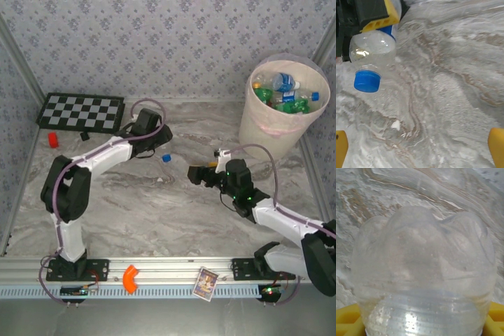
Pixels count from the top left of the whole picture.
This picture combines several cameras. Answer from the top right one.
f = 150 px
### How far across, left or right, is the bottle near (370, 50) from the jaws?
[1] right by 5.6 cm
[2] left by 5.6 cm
[2]

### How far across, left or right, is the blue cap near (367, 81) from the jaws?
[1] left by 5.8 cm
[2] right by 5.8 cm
[1]

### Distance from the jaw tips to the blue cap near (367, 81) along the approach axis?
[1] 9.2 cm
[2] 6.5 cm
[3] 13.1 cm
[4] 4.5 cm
[1]

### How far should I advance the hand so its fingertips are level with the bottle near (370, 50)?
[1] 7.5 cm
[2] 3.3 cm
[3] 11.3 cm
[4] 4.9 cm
[3]

